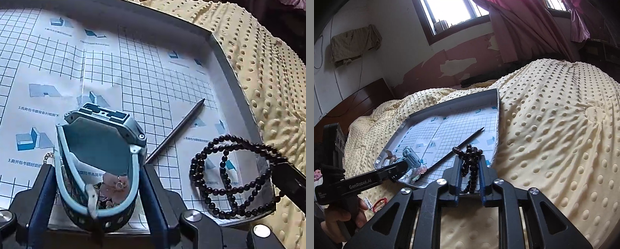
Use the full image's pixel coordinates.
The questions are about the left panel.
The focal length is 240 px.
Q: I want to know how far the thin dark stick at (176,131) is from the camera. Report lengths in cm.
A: 22.0 cm
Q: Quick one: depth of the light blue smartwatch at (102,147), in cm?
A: 12.8 cm
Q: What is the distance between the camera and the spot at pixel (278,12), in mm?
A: 1051 mm
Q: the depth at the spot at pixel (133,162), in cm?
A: 12.1 cm
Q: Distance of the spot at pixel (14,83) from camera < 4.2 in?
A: no
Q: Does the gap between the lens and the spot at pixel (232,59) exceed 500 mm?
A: no
